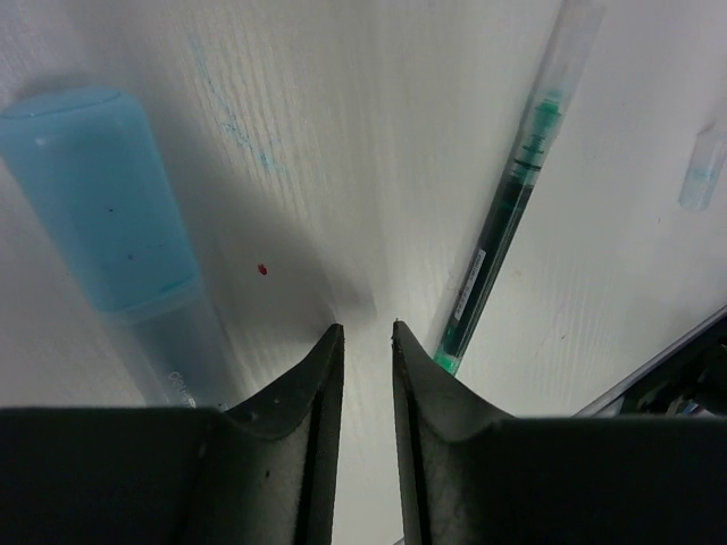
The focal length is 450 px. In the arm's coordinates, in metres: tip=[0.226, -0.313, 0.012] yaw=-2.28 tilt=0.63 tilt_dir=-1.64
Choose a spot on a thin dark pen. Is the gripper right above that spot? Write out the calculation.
Thin dark pen: pixel (504, 220)
Where the gripper would land: (357, 321)
Error right in the image ≈ 0.059 m
Error up in the image ≈ 0.027 m
Image right, in the arm's axes = (cos(yaw), sin(yaw)) = (cos(-2.28), sin(-2.28)) = (-0.651, -0.759)
Image up, in the arm's axes = (-sin(yaw), cos(yaw)) = (0.759, -0.651)
Move = error right × image right + error up × image up = 0.059 × (-0.651, -0.759) + 0.027 × (0.759, -0.651) = (-0.018, -0.062) m
New position = tip + move = (0.226, -0.313) + (-0.018, -0.062) = (0.208, -0.375) m
Distance to move = √((-0.018)² + (-0.062)²) = 0.065 m
Lined up (within 0.02 m)? 0.065 ≥ 0.02, so no
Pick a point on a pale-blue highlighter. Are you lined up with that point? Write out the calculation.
Pale-blue highlighter: pixel (108, 210)
Where the gripper would land: (357, 321)
Error right in the image ≈ -0.062 m
Error up in the image ≈ 0.060 m
Image right, in the arm's axes = (cos(yaw), sin(yaw)) = (cos(-2.28), sin(-2.28)) = (-0.651, -0.759)
Image up, in the arm's axes = (-sin(yaw), cos(yaw)) = (0.759, -0.651)
Move = error right × image right + error up × image up = -0.062 × (-0.651, -0.759) + 0.060 × (0.759, -0.651) = (0.086, 0.008) m
New position = tip + move = (0.226, -0.313) + (0.086, 0.008) = (0.312, -0.305) m
Distance to move = √(0.086² + 0.008²) = 0.086 m
Lined up (within 0.02 m)? 0.086 ≥ 0.02, so no
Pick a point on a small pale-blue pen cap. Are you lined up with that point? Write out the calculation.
Small pale-blue pen cap: pixel (705, 168)
Where the gripper would land: (357, 321)
Error right in the image ≈ 0.204 m
Error up in the image ≈ 0.023 m
Image right, in the arm's axes = (cos(yaw), sin(yaw)) = (cos(-2.28), sin(-2.28)) = (-0.651, -0.759)
Image up, in the arm's axes = (-sin(yaw), cos(yaw)) = (0.759, -0.651)
Move = error right × image right + error up × image up = 0.204 × (-0.651, -0.759) + 0.023 × (0.759, -0.651) = (-0.115, -0.170) m
New position = tip + move = (0.226, -0.313) + (-0.115, -0.170) = (0.111, -0.483) m
Distance to move = √((-0.115)² + (-0.170)²) = 0.205 m
Lined up (within 0.02 m)? 0.205 ≥ 0.02, so no
